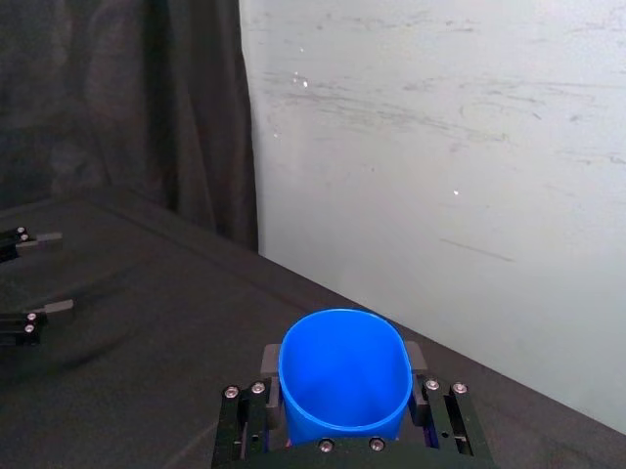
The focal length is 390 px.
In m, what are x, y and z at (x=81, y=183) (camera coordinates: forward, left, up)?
(0.733, 0.451, 0.110)

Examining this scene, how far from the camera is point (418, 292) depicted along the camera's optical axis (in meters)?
0.735

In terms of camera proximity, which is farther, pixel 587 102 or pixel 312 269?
pixel 312 269

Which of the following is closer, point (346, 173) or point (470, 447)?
point (470, 447)

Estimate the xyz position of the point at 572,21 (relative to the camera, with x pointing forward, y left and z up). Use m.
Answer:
(0.450, -0.302, 0.259)

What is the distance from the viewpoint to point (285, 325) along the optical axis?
407 millimetres

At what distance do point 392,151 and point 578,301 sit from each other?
364 millimetres

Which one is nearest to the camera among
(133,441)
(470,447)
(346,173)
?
(470,447)

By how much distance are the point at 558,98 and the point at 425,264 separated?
32.9 cm

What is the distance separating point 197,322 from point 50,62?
0.546 metres

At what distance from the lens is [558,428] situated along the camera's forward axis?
11.92 inches

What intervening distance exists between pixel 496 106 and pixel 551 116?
70 millimetres

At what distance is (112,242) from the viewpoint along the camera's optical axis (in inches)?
21.88

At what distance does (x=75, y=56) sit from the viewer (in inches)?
25.56

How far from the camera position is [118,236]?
0.571 meters

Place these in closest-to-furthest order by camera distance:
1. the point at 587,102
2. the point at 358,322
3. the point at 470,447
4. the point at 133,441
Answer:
the point at 470,447
the point at 358,322
the point at 133,441
the point at 587,102

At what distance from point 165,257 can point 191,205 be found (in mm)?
347

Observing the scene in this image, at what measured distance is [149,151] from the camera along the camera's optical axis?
758mm

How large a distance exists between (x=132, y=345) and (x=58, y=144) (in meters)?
0.495

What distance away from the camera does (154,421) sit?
305mm

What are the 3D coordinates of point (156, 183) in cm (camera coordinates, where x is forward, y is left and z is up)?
(78.9, 33.0, 11.8)

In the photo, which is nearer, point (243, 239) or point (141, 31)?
point (141, 31)

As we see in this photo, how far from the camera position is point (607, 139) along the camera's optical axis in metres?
0.469
